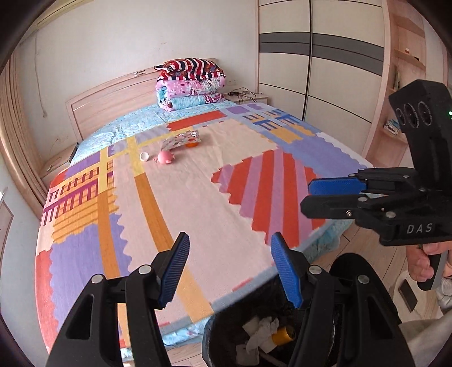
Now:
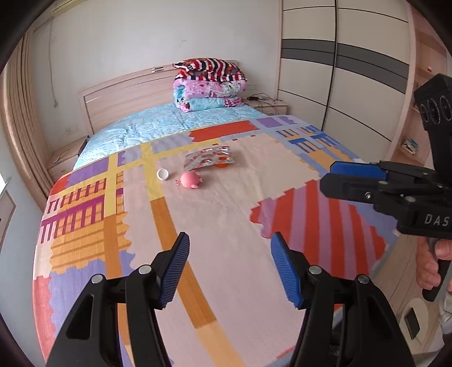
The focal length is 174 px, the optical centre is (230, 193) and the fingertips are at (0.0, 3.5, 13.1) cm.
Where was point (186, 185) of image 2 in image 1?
[162, 161]
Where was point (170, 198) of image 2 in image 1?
[150, 173]
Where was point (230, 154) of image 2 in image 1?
[198, 136]
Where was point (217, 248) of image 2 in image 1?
[184, 202]
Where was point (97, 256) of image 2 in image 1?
[91, 222]
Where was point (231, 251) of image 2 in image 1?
[195, 204]
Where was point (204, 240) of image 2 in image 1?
[174, 199]
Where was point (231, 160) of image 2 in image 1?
[198, 140]
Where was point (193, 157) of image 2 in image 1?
[169, 141]
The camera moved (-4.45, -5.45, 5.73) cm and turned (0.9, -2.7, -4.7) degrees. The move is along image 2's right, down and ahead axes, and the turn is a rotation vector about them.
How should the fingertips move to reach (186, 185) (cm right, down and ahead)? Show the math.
Match in image 1: (162, 161)
Lens distortion: too large to triangulate
Depth ~ 26.6 cm
Right of the camera ~ -6.9 cm
Down from the camera ~ -1.3 cm
Offset = (right, down, depth) - fingertips = (-6.9, -1.3, 26.6) - (0.0, 3.5, 13.1) = (-6.9, -4.8, 13.5) cm
Between the fingers? no
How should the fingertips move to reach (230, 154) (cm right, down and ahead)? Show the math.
Match in image 1: (198, 136)
Lens distortion: too large to triangulate
Depth ~ 31.7 cm
Right of the camera ~ -0.2 cm
Down from the camera ~ -7.1 cm
Offset = (right, down, depth) - fingertips = (-0.2, -7.1, 31.7) - (0.0, 3.5, 13.1) = (-0.2, -10.6, 18.6) cm
Between the fingers? no
